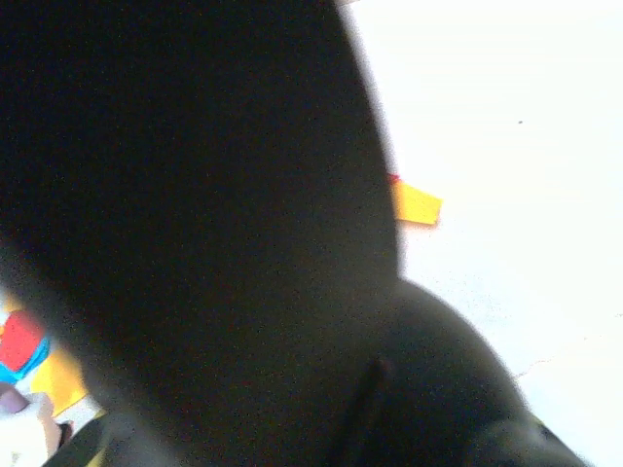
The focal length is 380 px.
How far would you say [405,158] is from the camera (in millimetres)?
319

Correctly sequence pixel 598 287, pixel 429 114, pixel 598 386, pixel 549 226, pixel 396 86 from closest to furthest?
pixel 598 386
pixel 598 287
pixel 549 226
pixel 429 114
pixel 396 86

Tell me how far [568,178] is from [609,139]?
0.04 metres

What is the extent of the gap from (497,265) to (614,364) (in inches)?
3.17

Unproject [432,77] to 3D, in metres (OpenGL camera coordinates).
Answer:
(0.114, 0.145, -0.353)

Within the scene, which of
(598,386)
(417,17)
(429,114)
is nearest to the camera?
(598,386)

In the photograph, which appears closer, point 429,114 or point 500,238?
point 500,238

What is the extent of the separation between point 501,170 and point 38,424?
12.66 inches

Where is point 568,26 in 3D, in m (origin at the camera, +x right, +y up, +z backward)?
(0.226, 0.181, -0.332)

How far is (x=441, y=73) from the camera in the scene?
0.35 m

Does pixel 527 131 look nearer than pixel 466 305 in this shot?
No

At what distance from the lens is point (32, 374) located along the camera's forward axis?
333mm

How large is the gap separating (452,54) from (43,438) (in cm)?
41.1

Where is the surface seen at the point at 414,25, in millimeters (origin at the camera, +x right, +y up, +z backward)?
(109, 216, -395)

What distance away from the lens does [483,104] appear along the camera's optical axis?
0.32m

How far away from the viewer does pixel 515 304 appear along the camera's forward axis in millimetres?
240

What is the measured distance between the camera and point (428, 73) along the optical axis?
35.6 centimetres

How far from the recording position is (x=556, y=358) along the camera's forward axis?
21.9cm

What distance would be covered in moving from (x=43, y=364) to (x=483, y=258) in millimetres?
374

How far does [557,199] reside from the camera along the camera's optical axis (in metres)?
0.26

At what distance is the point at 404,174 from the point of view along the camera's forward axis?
312 millimetres

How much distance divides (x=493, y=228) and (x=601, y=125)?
0.12 m

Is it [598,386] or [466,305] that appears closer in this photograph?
[598,386]
